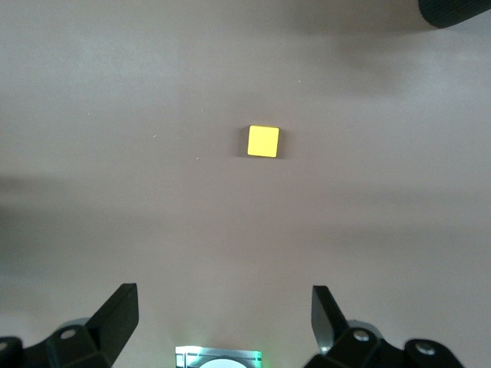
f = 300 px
Distance of the block at (263,137) from the gripper fingertips? Reply in plain English.
Distance from the fingertips to the block at (263,137): 37.8 centimetres.
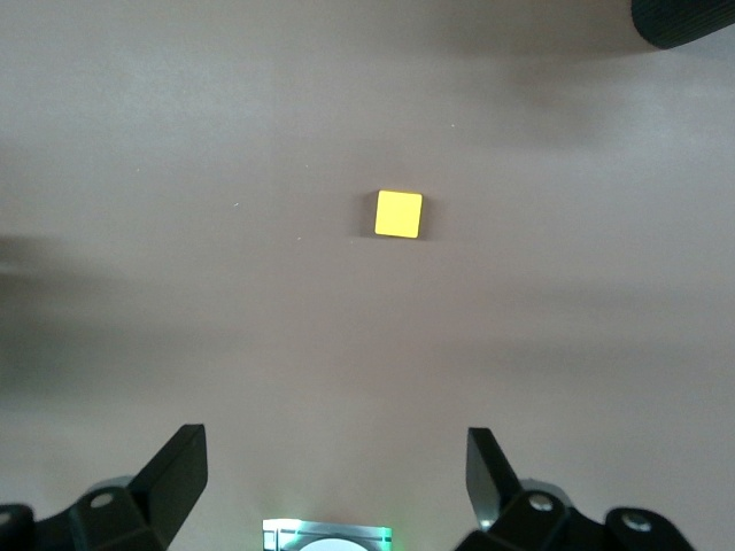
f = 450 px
Distance of the block at (399,207) from the gripper fingertips? Reply in plain English.
Distance from the fingertips to the block at (399,207): 38.0 centimetres.
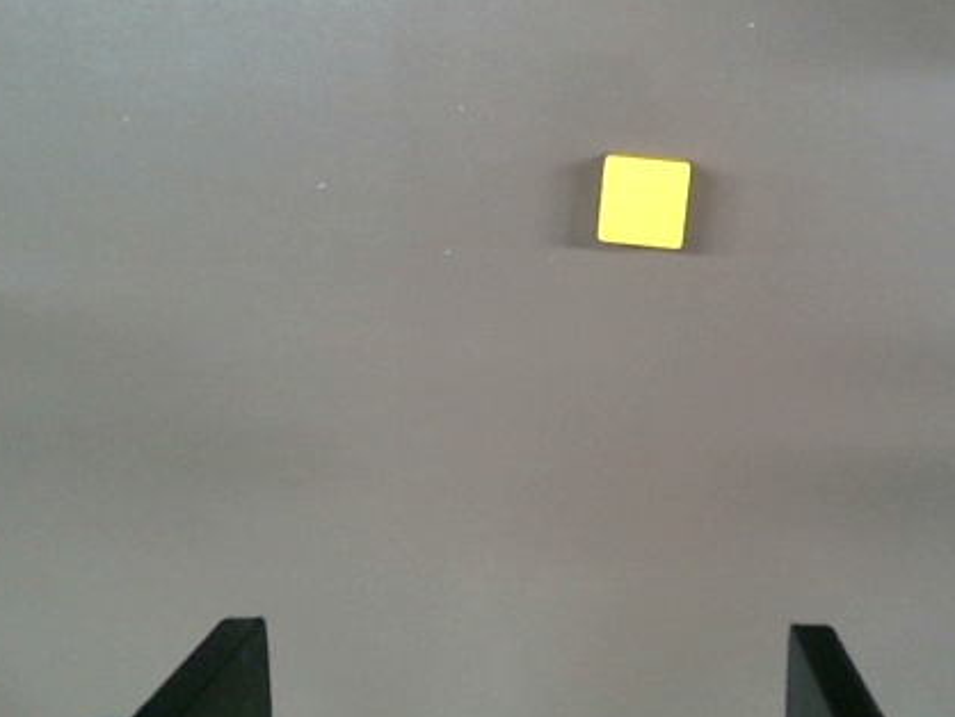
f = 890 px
Distance of the block at (643,190) from the gripper fingertips? Reply in plain English.
Distance from the fingertips to the block at (643,190): 37.9 centimetres.
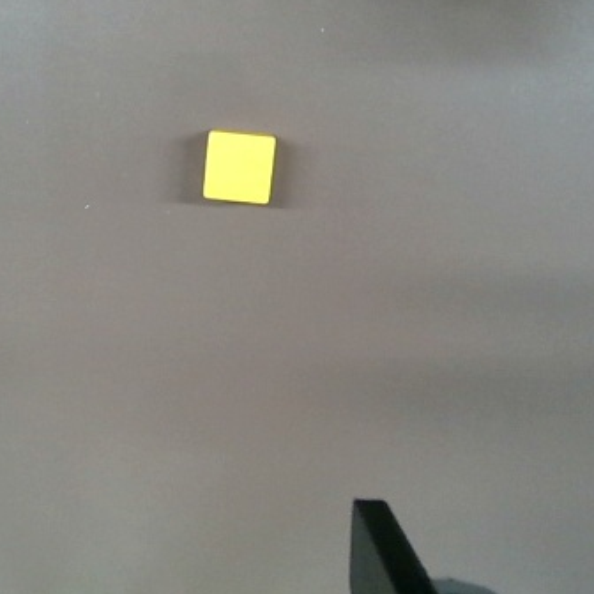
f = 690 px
Distance of the block at (239,158) from the gripper fingertips? Reply in plain English.
Distance from the fingertips to the block at (239,158): 37.8 centimetres.
